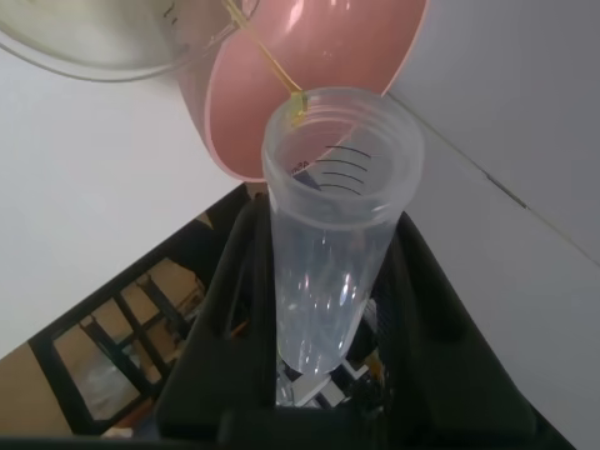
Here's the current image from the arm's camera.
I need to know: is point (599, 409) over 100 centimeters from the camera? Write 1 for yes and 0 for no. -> 0
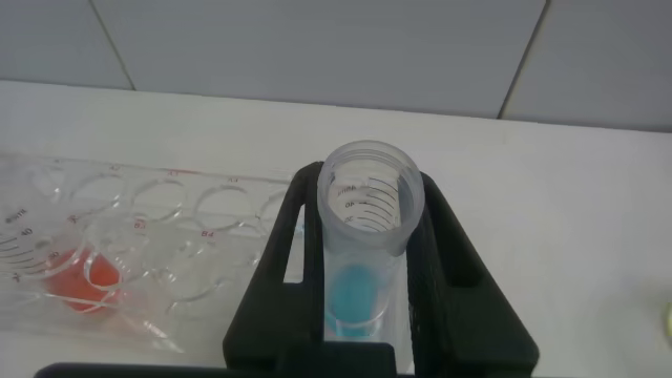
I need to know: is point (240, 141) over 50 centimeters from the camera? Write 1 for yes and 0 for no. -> 0
